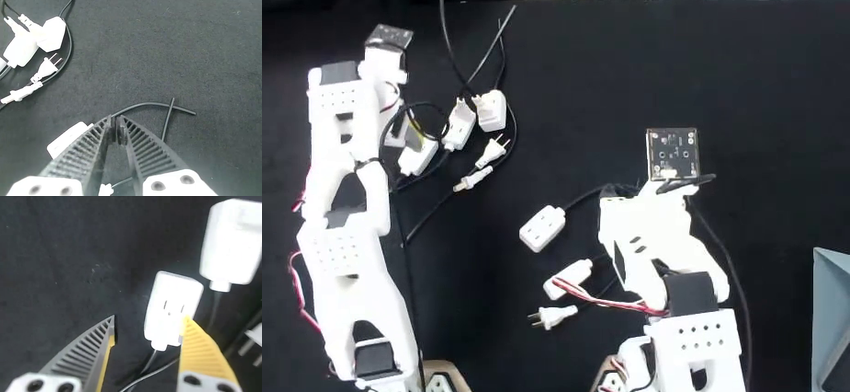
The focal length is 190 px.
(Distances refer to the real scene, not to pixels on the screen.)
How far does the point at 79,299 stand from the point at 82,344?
4.9cm

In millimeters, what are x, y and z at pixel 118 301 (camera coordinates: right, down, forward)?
(-5, 7, 137)

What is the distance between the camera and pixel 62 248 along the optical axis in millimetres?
128

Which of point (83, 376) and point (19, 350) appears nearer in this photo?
point (83, 376)

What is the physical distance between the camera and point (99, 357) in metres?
0.09

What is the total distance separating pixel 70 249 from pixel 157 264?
0.198 ft

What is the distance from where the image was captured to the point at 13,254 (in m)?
0.13

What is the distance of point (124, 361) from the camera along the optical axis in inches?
6.03

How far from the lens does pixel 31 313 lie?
14.4 centimetres

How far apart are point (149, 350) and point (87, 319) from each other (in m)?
0.06

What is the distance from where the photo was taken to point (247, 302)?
0.434 ft

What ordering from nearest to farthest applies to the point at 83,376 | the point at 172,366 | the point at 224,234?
the point at 83,376, the point at 224,234, the point at 172,366

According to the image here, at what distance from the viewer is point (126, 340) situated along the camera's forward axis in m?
0.15

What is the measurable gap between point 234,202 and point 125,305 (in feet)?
0.30

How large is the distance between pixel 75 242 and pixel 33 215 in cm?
3.1

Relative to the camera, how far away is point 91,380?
0.259ft

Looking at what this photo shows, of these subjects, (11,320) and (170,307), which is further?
(11,320)

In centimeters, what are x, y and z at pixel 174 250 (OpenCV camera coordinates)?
(3.2, -2.8, 12.4)

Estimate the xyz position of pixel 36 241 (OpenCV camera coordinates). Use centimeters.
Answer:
(-6.1, -3.4, 12.7)

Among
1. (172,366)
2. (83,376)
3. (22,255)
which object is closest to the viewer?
(83,376)

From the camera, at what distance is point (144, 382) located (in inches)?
6.24

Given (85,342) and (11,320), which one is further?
(11,320)
